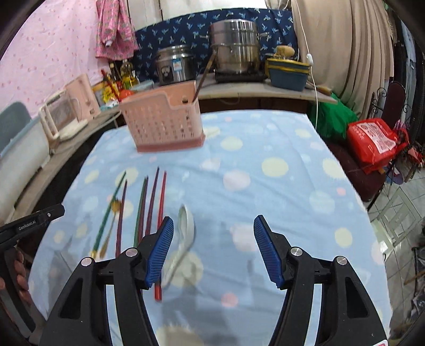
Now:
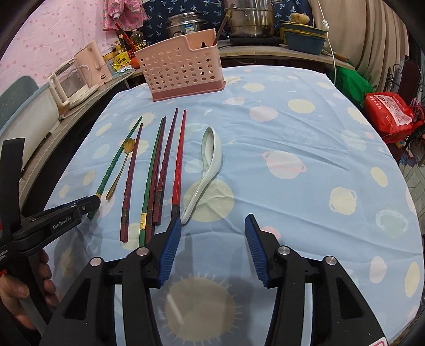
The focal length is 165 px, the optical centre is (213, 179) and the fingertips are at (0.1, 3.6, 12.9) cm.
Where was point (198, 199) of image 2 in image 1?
[175, 268]
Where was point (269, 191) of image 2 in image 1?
[233, 264]
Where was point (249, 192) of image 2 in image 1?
[216, 265]
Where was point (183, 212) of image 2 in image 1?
[163, 278]
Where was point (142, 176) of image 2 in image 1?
[129, 240]
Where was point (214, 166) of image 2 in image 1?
[188, 241]
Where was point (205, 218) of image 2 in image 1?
[181, 283]
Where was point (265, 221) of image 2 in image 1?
[228, 288]
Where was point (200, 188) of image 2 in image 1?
[176, 258]
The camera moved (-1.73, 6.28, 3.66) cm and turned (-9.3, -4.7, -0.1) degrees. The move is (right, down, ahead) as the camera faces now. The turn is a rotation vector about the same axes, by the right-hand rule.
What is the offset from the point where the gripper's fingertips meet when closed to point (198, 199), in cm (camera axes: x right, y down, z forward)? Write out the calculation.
In image 1: (175, 268)
Lens distortion: too large to triangulate
Estimated depth ≈ 17.1 cm
Right of the camera = (x - centre x) · depth / focal length = (198 - 213) · 17.1 / 165 = -1.6 cm
Down from the camera = (y - centre y) · depth / focal length = (199 - 179) · 17.1 / 165 = 2.1 cm
Offset = (right, down, depth) - fingertips = (-1.6, 2.1, 17.1) - (0.1, 3.6, 12.9) = (-1.7, -1.5, 4.2) cm
Between the fingers? no
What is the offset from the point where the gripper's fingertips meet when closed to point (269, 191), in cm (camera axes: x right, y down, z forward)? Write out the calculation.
In image 1: (233, 264)
Lens distortion: too large to triangulate
Estimated depth ≈ 16.1 cm
Right of the camera ≈ 5.7 cm
Down from the camera ≈ 1.3 cm
Offset = (right, down, depth) - fingertips = (5.7, 1.3, 16.1) - (0.1, 3.6, 12.9) = (5.6, -2.3, 3.2) cm
Between the fingers? no
